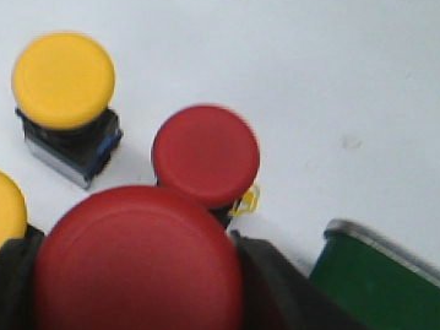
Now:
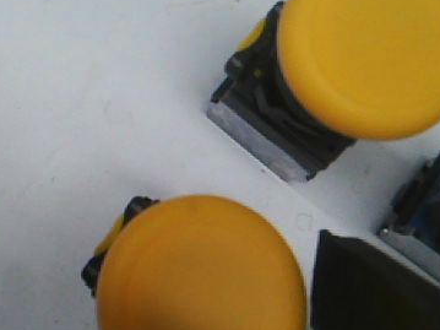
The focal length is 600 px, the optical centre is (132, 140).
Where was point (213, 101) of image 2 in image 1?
[25, 141]
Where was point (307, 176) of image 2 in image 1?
[84, 178]
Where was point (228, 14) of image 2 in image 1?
hidden
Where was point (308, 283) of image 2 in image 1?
hidden
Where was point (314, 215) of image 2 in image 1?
hidden
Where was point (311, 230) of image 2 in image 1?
hidden
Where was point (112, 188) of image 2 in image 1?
out of view
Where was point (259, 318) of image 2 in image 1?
out of view
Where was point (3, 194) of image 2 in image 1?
out of view
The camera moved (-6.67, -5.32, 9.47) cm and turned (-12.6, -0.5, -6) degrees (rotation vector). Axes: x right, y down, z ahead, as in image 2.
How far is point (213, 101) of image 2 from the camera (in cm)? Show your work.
Match in image 1: (25, 141)
Lens distortion: small
Without the rotation = (25, 141) rotated by (12.6, 0.5, 6) degrees = (35, -4)
Shift in x = 35 - 213 = -178 px
Pixels from centre = 35 - 132 = -97 px
Depth = (focal length · move right - pixels from centre · move ahead) / shift = (600 · (-6.67) - (-97) · 9.47) / (-178) = (-4002 - (-918.59)) / (-178) = -3083.41 / (-178) = 17.3 cm
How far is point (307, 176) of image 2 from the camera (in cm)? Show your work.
Match in image 1: (84, 178)
Lens distortion: small
Without the rotation = (84, 178) rotated by (12.6, 0.5, 6) degrees = (92, 40)
Shift in x = 92 - 307 = -215 px
Pixels from centre = 92 - 132 = -40 px
Depth = (focal length · move right - pixels from centre · move ahead) / shift = (600 · (-6.67) - (-40) · 9.47) / (-215) = (-4002 - (-378.8)) / (-215) = -3623.2 / (-215) = 16.9 cm
